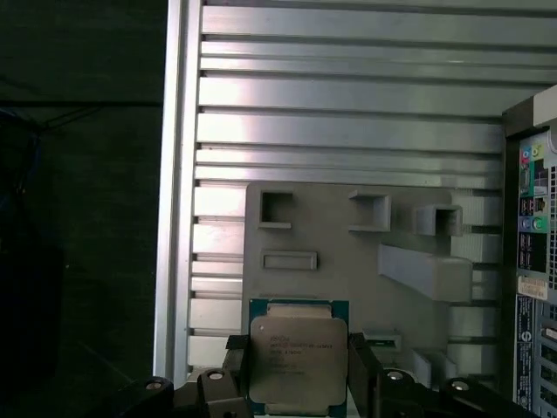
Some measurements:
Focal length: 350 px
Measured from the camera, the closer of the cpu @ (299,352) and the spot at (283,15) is the cpu @ (299,352).
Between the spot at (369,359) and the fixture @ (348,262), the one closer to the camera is the spot at (369,359).
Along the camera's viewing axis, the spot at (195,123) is 0.377 m out.
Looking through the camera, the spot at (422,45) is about 0.381 m away.
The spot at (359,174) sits 0.375 m from the camera.
